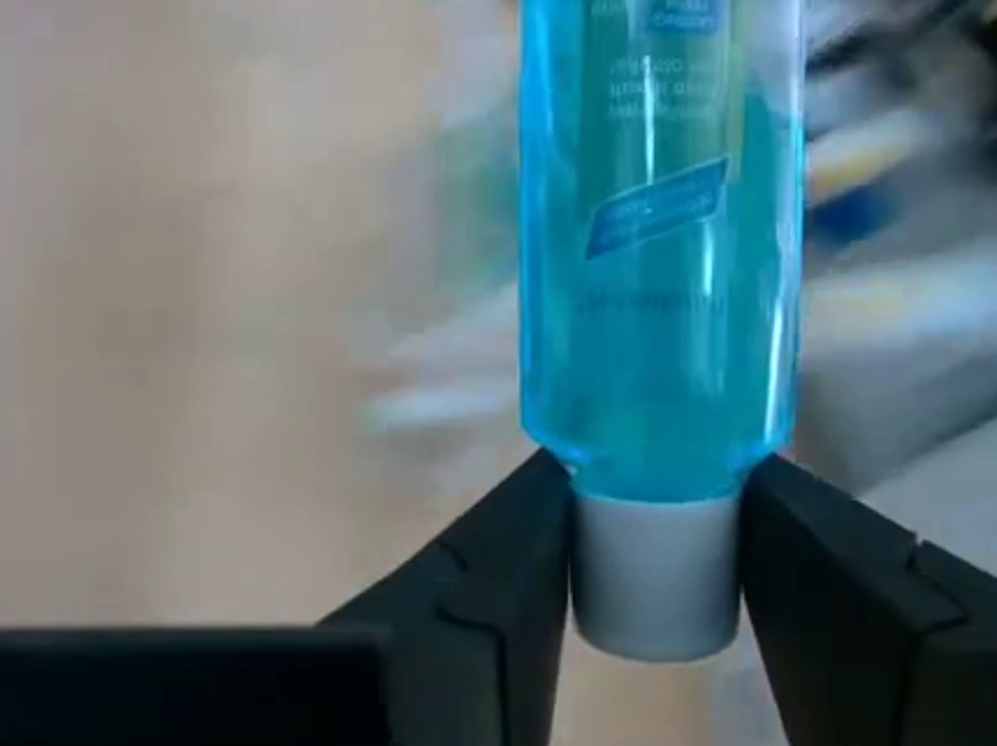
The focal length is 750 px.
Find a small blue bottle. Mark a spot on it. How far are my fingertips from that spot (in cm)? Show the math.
Where the fingertips would meet: at (649, 475), depth: about 10.9 cm
Small blue bottle: at (661, 63), depth: about 8.4 cm
Ahead = object depth - fingertip depth = 8.4 - 10.9 = -2.5 cm
Right of the fingertips: about -0.1 cm
Down from the fingertips: about -5.1 cm
Distance = sqrt(ahead^2 + right^2 + down^2) = sqrt((-2.5)^2 + (-0.1)^2 + (-5.1)^2) = 5.7 cm
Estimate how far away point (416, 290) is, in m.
0.306
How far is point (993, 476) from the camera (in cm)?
22.1
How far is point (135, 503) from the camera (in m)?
0.198
